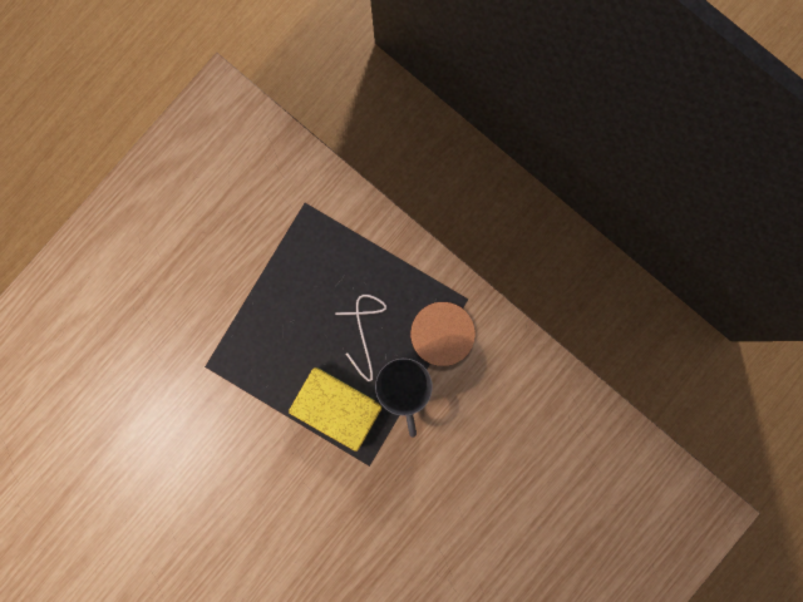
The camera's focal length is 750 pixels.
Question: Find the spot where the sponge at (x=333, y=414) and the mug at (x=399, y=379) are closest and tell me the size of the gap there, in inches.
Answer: 0.3

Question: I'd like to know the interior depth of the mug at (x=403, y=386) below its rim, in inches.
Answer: 3.6

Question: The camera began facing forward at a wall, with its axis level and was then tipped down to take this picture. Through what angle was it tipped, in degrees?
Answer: 87

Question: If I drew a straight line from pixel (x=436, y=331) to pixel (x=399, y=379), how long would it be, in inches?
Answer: 3.4

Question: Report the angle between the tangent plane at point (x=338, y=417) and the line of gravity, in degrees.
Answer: 90

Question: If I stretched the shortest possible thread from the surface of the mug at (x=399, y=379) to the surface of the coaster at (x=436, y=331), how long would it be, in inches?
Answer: 0.4

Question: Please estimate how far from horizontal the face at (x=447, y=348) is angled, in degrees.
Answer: 0

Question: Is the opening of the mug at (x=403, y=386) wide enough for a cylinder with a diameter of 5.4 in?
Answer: No

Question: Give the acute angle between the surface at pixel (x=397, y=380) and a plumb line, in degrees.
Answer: 90

